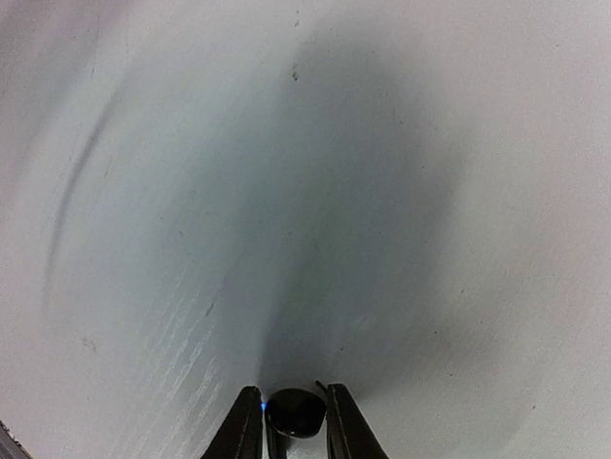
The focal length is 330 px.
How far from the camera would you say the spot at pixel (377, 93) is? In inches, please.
3.7 inches
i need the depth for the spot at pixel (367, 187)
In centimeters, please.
9.5 centimeters
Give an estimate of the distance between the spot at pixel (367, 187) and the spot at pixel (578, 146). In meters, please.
0.078 meters
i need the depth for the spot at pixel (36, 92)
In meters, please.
0.114 meters
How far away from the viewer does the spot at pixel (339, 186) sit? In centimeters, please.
9.6 centimeters
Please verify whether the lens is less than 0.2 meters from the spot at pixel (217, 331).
Yes
